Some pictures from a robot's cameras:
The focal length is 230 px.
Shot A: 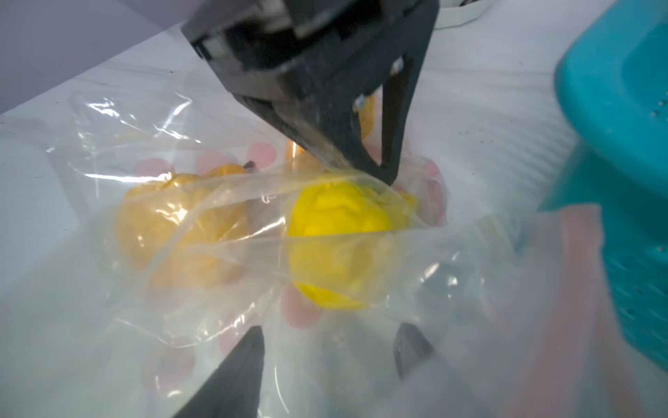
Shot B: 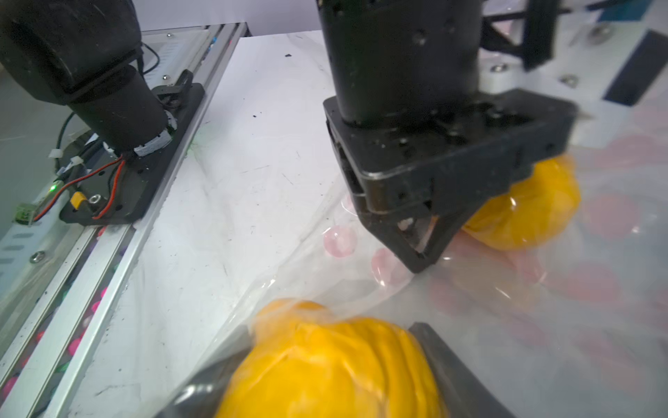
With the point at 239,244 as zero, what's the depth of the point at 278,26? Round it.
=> Approximately 27 centimeters
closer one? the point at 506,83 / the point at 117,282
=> The point at 506,83
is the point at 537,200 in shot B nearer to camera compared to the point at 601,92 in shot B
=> Nope
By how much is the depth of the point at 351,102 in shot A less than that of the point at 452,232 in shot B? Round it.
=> 4 centimeters
